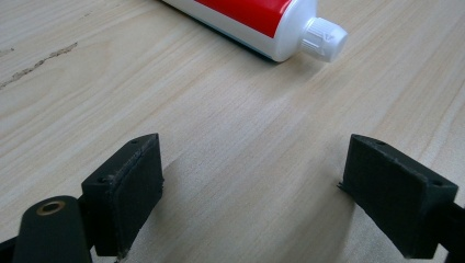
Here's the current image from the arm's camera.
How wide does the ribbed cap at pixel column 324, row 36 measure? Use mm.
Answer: 19 mm
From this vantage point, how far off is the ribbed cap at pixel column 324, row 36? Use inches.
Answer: 4.6 in
